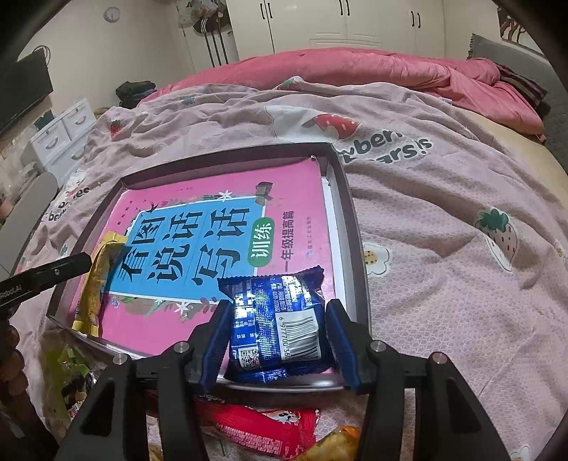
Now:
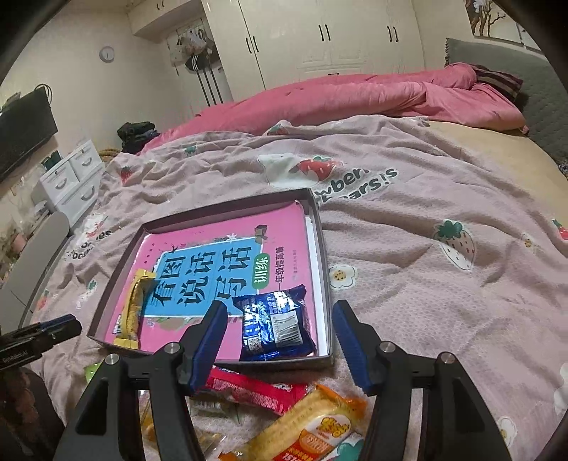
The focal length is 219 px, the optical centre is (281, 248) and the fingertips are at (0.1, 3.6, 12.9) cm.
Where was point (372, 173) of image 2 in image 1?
[406, 138]
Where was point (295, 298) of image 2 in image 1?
[311, 287]
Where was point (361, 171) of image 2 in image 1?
[392, 134]
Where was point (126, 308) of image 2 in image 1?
[87, 282]
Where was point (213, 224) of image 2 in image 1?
[203, 179]
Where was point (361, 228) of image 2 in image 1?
[394, 199]
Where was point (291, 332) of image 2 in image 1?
[308, 344]
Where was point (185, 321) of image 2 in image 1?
[155, 304]
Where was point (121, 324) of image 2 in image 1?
[81, 302]
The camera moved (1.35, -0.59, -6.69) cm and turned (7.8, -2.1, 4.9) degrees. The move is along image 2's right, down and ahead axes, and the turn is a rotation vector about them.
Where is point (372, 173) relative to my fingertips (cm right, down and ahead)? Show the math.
In image 1: (406, 138)
Lens distortion: too large to triangulate
Depth ≈ 27.8 cm
Right of the camera ≈ 13.0 cm
Down from the camera ≈ -10.6 cm
Offset = (right, down, depth) - fingertips = (13.0, -10.6, 27.8) - (0.1, 3.6, 12.9) = (12.9, -14.2, 14.9) cm
Between the fingers? no
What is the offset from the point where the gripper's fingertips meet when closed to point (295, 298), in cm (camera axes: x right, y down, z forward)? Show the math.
In image 1: (311, 287)
Lens distortion: small
Without the rotation = (311, 287) rotated by (-7.8, 2.1, -4.9) degrees = (325, 316)
Parallax in x = 325 - 295 = 30 px
Pixels from centre = 325 - 281 = 44 px
Depth = (focal length * move right - pixels from centre * move ahead) / parallax = (219 * 1.35 - 44 * (-6.69)) / 30 = (295.65 - (-294.36)) / 30 = 590.01 / 30 = 19.7 cm
Right of the camera = (x - centre x) * depth / focal length = (295 - 281) * 19.7 / 219 = 1.3 cm
Down from the camera = (y - centre y) * depth / focal length = (298 - 248) * 19.7 / 219 = 4.5 cm
Offset = (right, down, depth) - fingertips = (1.3, 4.5, 19.7) - (0.1, 3.6, 12.9) = (1.2, 0.9, 6.8) cm
Between the fingers? no
